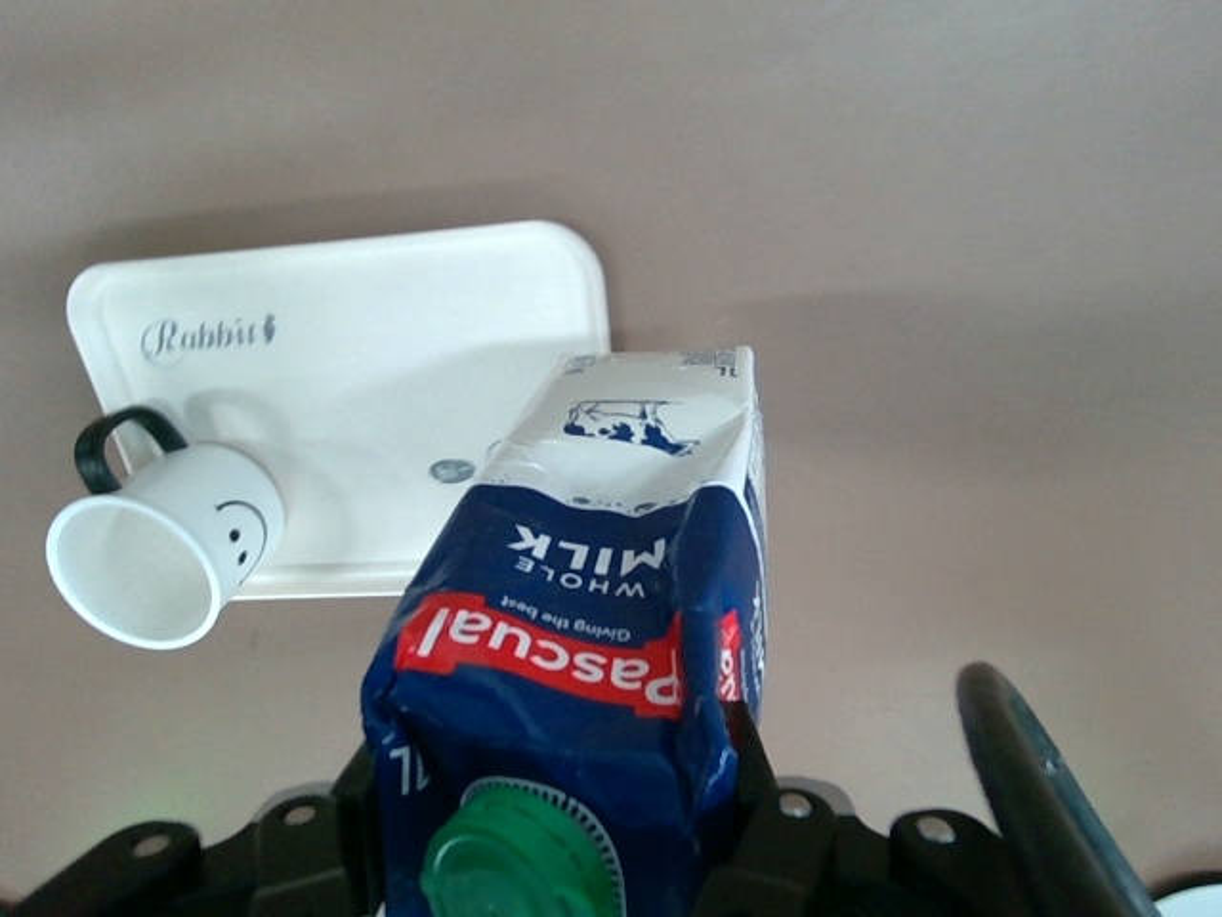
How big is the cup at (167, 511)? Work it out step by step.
True span ~ 11.4 cm
Edge pixels: (107, 632), (201, 444)
Apparent span = sqrt((201 - 107)**2 + (632 - 444)**2) = 210 px
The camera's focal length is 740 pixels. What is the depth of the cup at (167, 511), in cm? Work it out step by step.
Depth = focal length * true span / apparent span = 740 * 11.4 / 210 = 40.2 cm
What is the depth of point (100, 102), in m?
0.38
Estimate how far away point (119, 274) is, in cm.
41.5
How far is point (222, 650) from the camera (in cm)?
52.5
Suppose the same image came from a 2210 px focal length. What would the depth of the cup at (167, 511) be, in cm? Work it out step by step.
Depth = focal length * true span / apparent span = 2210 * 11.4 / 210 = 120.0 cm
